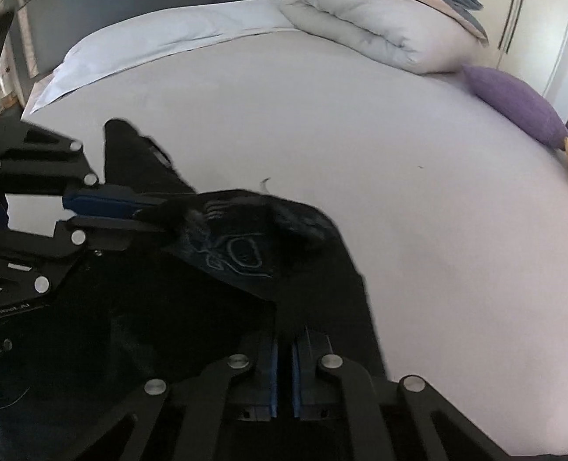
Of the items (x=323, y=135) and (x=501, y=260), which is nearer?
(x=501, y=260)

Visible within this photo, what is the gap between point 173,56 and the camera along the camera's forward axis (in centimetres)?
60.0

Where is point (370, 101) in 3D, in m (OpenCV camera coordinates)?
(0.153, -0.229, 0.425)

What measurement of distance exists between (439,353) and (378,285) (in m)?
0.08

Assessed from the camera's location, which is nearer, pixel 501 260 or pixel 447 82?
pixel 501 260

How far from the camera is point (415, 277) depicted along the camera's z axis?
0.22 m

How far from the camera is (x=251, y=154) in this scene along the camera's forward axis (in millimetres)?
310

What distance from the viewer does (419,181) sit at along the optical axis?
0.968ft

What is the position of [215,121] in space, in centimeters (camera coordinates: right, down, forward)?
(-9.8, -15.7, 35.6)

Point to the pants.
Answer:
(236, 242)

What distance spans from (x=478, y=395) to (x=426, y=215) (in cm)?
19.1

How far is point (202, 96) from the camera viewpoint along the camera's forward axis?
41.3cm

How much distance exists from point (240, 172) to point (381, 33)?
643 millimetres

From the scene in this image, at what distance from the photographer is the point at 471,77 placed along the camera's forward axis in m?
0.59

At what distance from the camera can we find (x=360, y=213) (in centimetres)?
26.0

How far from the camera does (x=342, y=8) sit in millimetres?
606

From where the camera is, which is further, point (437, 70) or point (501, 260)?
point (437, 70)

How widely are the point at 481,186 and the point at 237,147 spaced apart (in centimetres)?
33.9
